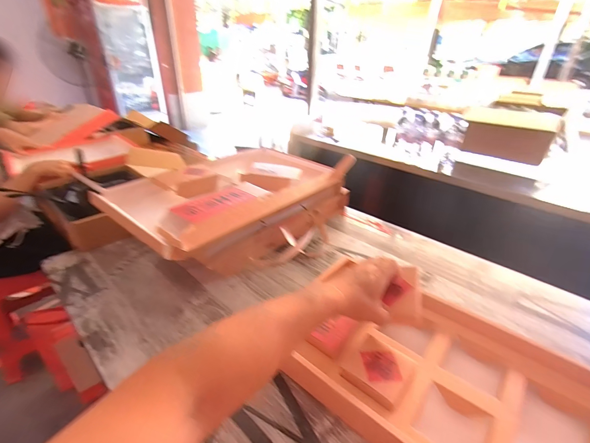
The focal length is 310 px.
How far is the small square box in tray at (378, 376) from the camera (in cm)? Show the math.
Edge pixels: (347, 353), (406, 389)
Physical span ≈ 10.5 cm
Apparent span = √((406 − 347)² + (389 − 353)²) = 69 px
Distance = focal length × physical span ÷ apparent span = 310 × 10.5 ÷ 69 = 47.2 cm
